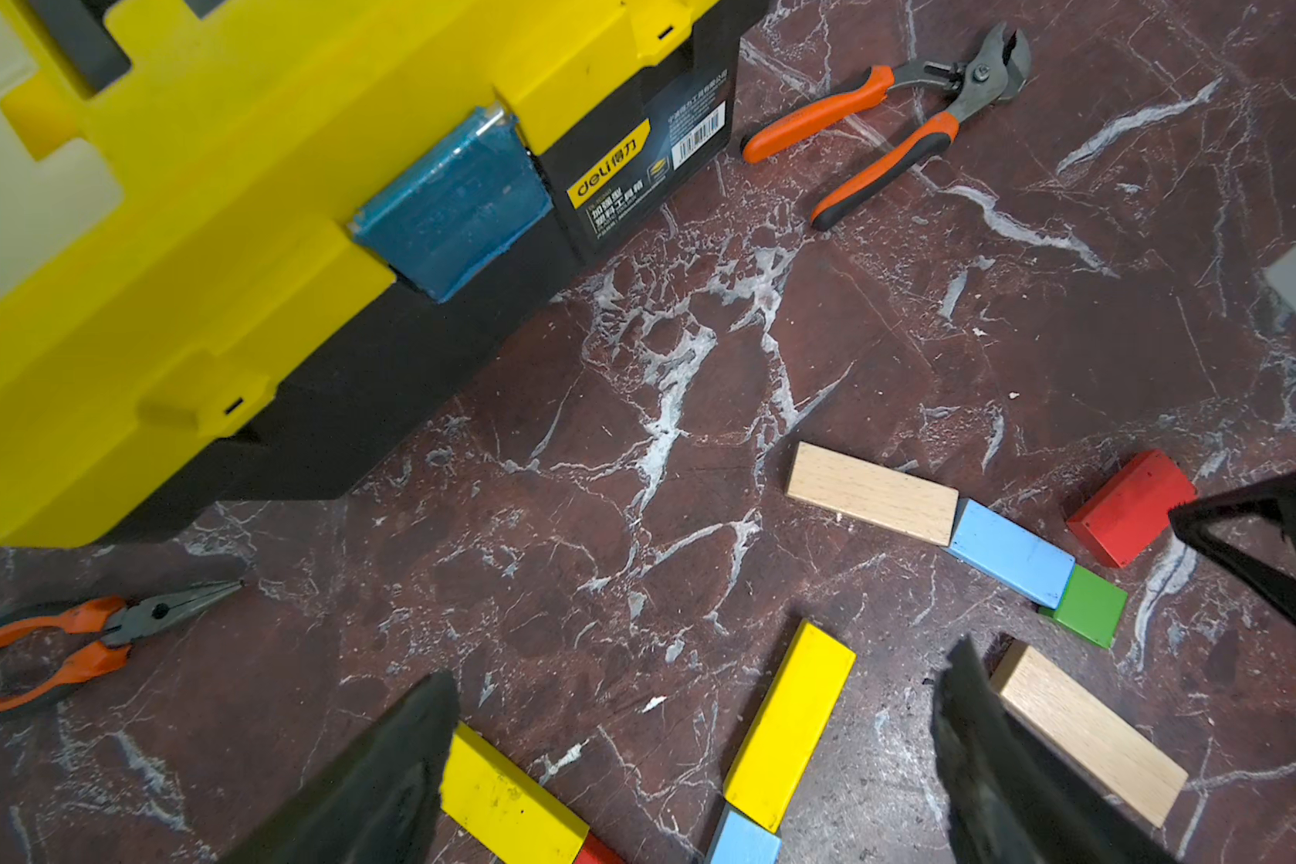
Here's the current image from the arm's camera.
The physical width of the light-blue block at column 993, row 543 comes out to 0.030 m.
The estimated length of the red block at column 1117, row 524 is 0.065 m.
The picture puts the big pliers at column 988, row 80 at a depth of 0.337 m.
The distance of the yellow toolbox at column 241, row 260 from the red block at column 1117, row 524 is about 0.401 m.
